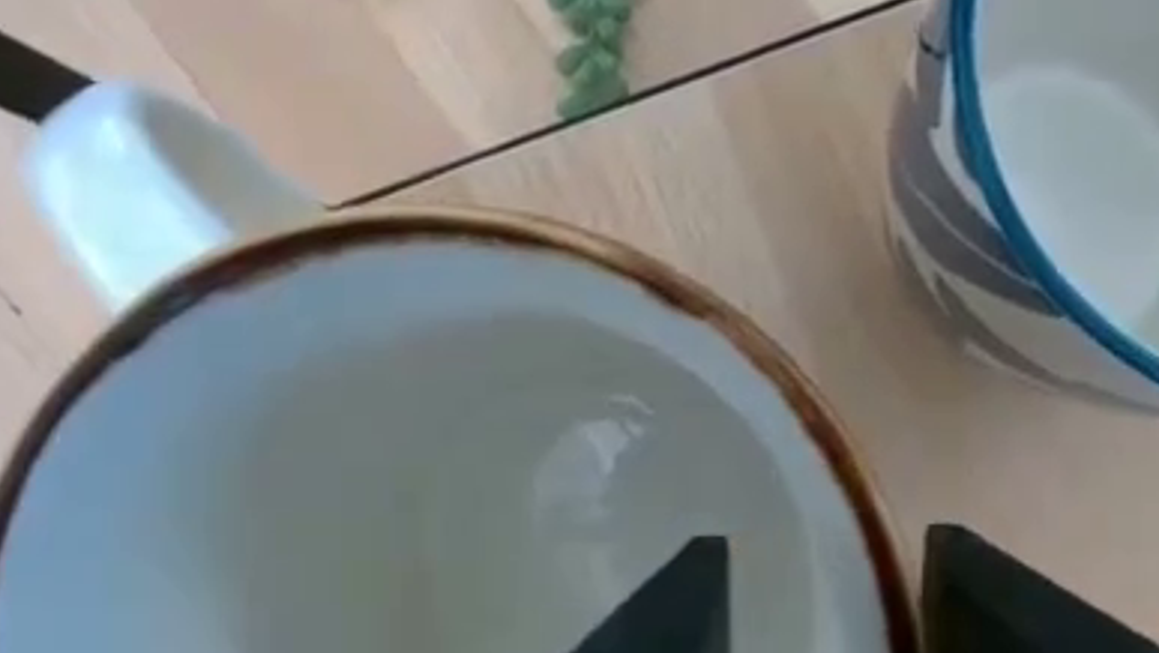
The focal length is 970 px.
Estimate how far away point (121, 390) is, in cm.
9.7
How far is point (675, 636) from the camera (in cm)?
7.8
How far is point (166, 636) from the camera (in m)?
0.112
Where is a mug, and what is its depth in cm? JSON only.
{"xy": [408, 417], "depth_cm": 13.0}
